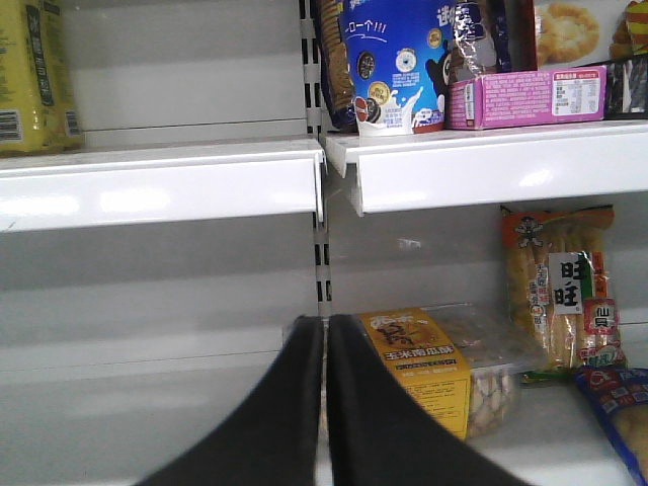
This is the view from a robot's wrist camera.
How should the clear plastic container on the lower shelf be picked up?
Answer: Grip it gently by its sides so the thin plastic doesn't get crushed.
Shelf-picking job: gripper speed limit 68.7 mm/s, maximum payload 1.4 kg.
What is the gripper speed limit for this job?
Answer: 68.7 mm/s
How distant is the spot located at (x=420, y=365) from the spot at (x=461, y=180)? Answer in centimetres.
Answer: 25.5cm
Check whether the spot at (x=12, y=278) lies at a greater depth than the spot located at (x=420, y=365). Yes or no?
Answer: yes
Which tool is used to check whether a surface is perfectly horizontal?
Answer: A spirit level
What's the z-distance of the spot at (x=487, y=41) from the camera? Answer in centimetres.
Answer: 49.3cm
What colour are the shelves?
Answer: White
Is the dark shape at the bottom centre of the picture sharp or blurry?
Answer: Blurry
